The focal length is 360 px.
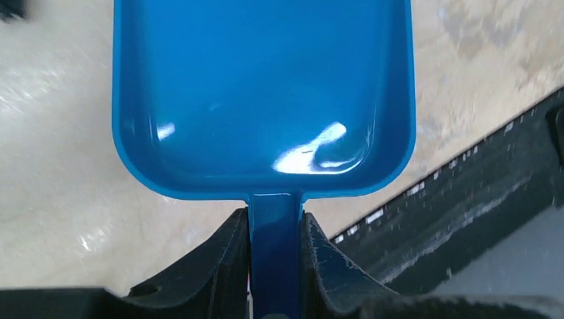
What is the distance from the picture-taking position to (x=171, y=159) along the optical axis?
0.142 m

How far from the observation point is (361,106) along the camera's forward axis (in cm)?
15.2

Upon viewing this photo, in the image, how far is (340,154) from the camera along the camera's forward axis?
152 mm

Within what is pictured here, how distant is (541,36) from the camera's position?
0.318 m

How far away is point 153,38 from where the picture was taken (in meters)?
0.138

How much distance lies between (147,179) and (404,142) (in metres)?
0.097

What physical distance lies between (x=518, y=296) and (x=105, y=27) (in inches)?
18.57

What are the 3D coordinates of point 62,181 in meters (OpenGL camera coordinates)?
(-0.139, -0.014, -0.231)

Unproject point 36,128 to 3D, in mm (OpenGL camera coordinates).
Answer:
(-148, 19, -219)

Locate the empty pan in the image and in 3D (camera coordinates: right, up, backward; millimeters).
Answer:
[264,71], at (-7, 36, -145)

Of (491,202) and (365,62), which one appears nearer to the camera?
(365,62)

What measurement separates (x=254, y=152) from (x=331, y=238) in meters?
0.180

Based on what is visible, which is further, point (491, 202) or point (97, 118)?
point (491, 202)

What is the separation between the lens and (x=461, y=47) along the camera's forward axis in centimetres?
29.5

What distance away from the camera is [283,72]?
146 millimetres

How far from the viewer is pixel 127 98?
133mm

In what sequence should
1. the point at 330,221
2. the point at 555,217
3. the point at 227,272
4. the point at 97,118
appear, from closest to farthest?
the point at 227,272
the point at 97,118
the point at 330,221
the point at 555,217

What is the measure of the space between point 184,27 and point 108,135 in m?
0.124
